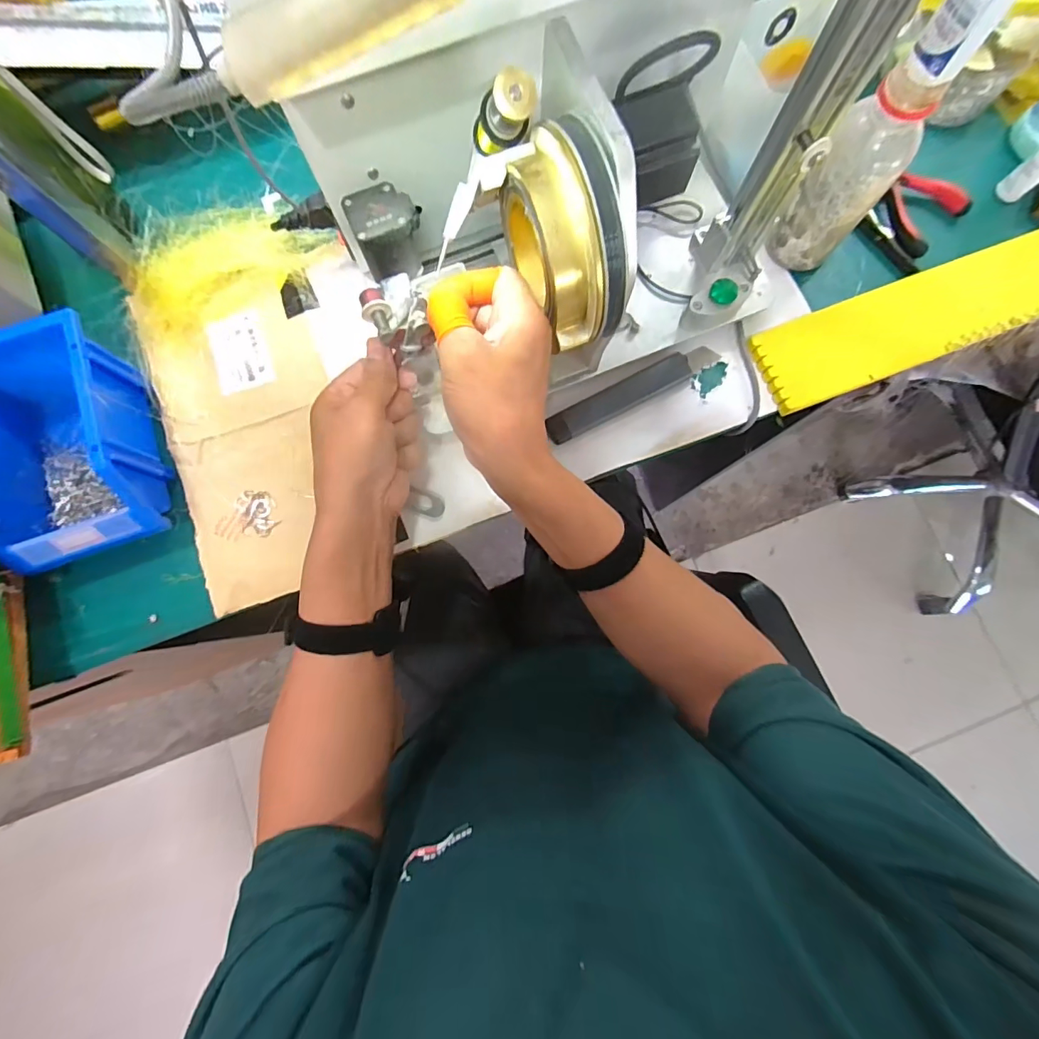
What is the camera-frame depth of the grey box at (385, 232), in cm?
34.7
